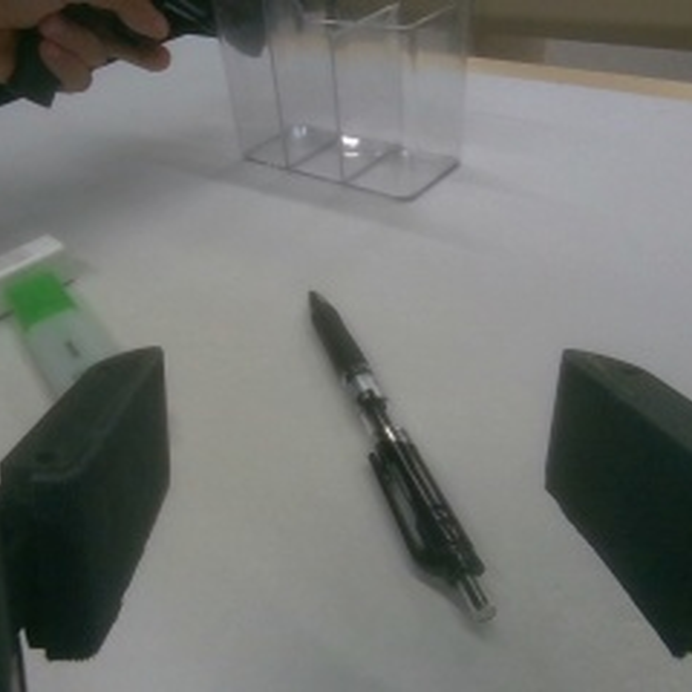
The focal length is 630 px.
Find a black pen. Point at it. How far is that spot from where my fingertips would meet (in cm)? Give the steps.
Where the fingertips would meet: pixel (351, 382), depth: about 11.2 cm
Black pen: pixel (396, 445), depth: about 19.5 cm
Ahead = object depth - fingertip depth = 19.5 - 11.2 = 8.3 cm
Right of the fingertips: about 2.1 cm
Down from the fingertips: about 2.4 cm
Straight-line distance = sqrt(ahead^2 + right^2 + down^2) = sqrt(8.3^2 + 2.1^2 + 2.4^2) = 8.9 cm
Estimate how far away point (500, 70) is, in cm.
53.1
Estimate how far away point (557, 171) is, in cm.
33.9
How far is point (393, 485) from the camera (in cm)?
18.8
